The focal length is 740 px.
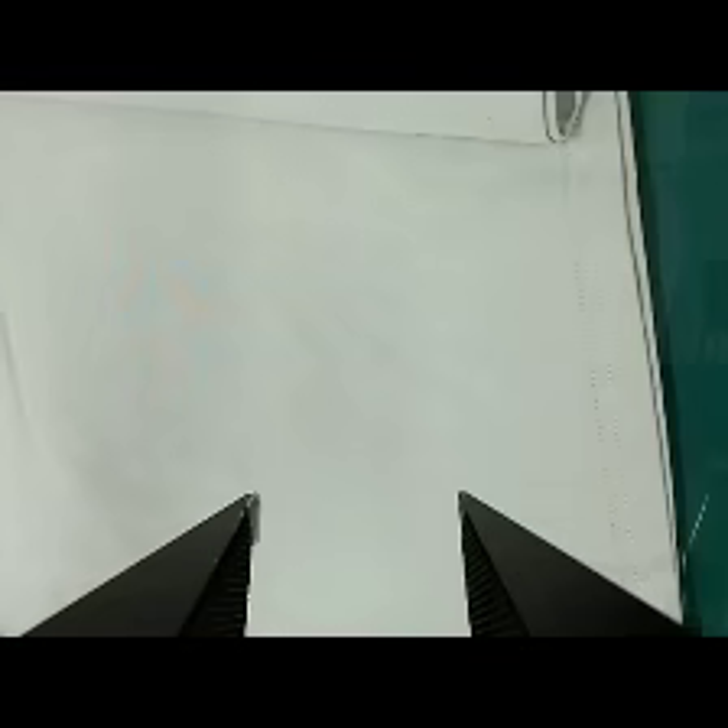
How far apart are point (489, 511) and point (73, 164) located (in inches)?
13.61

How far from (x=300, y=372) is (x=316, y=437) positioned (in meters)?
0.034

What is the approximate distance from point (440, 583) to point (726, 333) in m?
0.165

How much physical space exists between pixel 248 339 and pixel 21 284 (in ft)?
0.501

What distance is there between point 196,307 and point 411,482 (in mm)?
145

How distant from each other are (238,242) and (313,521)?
14.7 cm

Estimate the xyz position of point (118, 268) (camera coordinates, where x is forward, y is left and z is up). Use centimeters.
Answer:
(41.0, 10.9, 7.5)

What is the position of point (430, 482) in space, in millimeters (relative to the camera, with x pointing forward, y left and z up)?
(352, -54, -37)

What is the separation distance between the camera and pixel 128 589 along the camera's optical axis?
118mm

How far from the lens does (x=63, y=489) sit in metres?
0.446

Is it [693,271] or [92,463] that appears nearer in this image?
[693,271]

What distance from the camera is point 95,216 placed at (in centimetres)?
41.1

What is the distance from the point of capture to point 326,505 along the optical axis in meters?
0.377

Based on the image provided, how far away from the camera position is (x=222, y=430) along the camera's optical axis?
397 mm

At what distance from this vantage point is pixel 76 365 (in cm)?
43.1

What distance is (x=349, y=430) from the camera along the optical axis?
14.40 inches

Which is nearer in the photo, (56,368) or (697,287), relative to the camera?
(697,287)

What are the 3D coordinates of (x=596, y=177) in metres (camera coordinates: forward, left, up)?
(0.302, -0.113, 0.092)

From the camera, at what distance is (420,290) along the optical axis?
0.340 m

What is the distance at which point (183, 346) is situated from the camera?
399 millimetres
